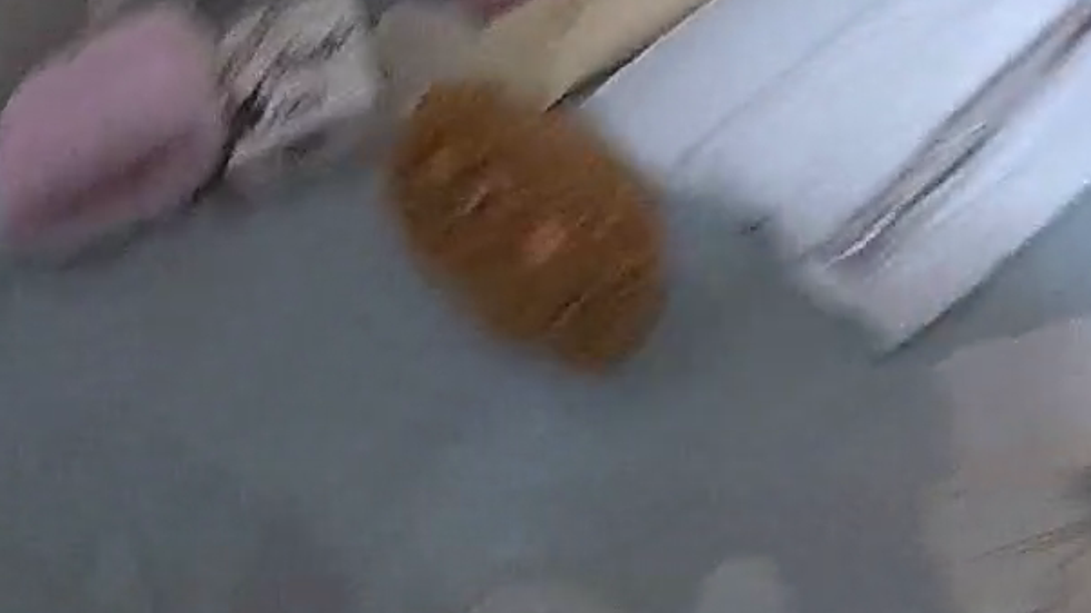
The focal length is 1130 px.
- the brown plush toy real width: 4.4 cm
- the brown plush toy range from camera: 21.7 cm
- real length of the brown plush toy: 6.9 cm
